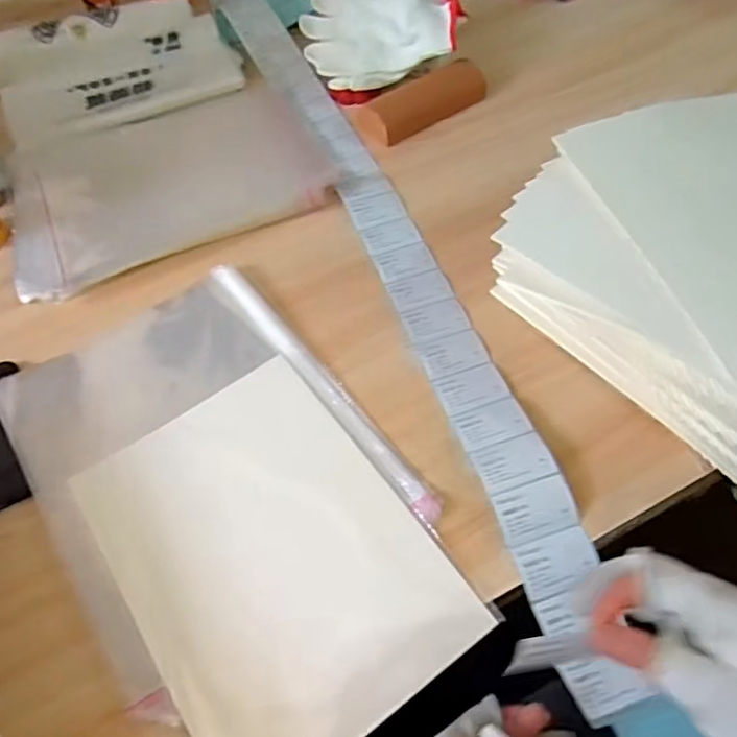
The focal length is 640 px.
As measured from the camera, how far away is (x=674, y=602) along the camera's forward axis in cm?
31.7

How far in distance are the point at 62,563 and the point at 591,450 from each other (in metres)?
0.418

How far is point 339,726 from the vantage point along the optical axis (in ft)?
1.396

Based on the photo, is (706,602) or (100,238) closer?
(706,602)

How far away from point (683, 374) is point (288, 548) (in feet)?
1.054

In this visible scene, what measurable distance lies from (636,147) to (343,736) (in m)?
0.525

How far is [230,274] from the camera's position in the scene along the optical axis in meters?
0.632

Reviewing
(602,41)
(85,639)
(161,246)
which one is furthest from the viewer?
(602,41)

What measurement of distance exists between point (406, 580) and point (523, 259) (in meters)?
0.275

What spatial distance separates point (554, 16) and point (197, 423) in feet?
2.432

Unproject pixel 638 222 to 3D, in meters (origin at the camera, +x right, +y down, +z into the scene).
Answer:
(0.243, -0.131, 0.573)

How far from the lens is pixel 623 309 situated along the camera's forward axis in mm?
485

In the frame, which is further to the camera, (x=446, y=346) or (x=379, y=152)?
(x=379, y=152)

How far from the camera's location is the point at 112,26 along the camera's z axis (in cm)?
82.8

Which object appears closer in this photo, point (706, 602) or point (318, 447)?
point (706, 602)

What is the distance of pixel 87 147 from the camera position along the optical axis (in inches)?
29.75

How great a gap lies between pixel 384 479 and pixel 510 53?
63.9 cm

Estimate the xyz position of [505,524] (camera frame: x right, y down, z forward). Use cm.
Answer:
(10.3, 11.7, 47.8)

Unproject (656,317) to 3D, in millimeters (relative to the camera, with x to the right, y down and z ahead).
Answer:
(212, -37, 469)

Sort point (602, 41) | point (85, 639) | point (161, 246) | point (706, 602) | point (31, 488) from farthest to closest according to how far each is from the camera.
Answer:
point (602, 41), point (161, 246), point (31, 488), point (85, 639), point (706, 602)

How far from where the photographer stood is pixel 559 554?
0.469 m

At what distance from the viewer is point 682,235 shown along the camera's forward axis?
55.9cm

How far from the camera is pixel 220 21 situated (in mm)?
847
